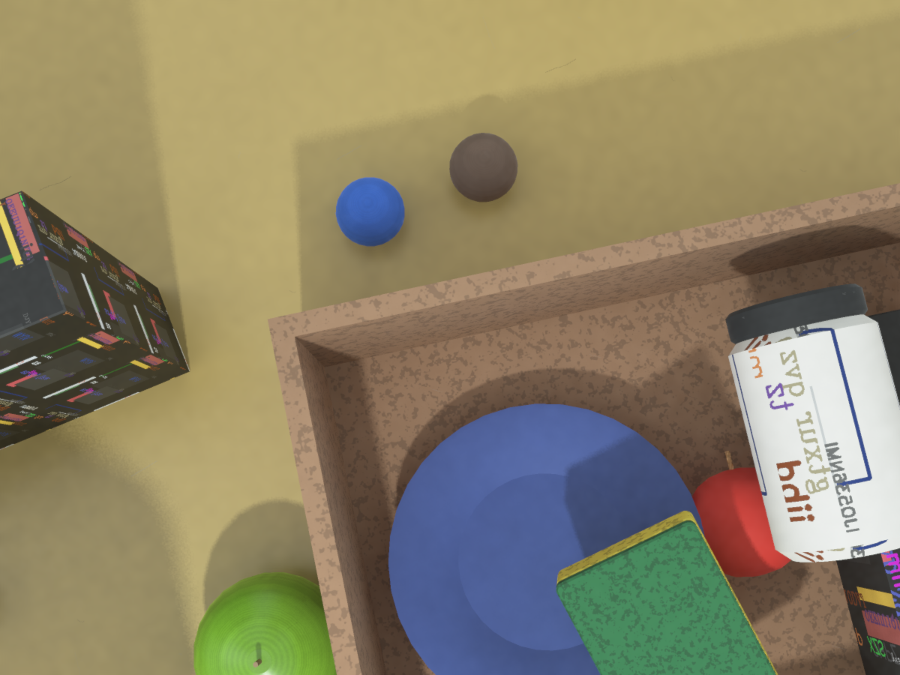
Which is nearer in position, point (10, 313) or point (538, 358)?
point (10, 313)

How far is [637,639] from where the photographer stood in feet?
1.646

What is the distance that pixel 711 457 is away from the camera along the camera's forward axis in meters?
0.609

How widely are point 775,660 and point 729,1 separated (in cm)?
39.2

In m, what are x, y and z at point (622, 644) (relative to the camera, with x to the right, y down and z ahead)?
(0.081, 0.145, 0.503)

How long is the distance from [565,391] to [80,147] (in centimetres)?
32.6

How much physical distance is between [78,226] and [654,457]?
0.363 meters

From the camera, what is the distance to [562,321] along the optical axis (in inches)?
24.48

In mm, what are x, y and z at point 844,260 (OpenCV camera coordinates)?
(232, -45, 626)

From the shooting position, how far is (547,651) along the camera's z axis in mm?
552

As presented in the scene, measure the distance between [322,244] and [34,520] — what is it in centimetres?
22.9

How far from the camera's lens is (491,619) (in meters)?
0.560

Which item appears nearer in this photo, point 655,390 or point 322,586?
point 322,586

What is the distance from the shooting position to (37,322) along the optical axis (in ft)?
1.387

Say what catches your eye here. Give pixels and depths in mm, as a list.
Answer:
- plate [518,535]: 575 mm
- ball [483,167]: 599 mm

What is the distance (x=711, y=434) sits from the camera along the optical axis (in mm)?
611

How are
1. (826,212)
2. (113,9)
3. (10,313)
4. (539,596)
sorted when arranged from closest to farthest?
(10,313), (826,212), (539,596), (113,9)

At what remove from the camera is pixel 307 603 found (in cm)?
54.3
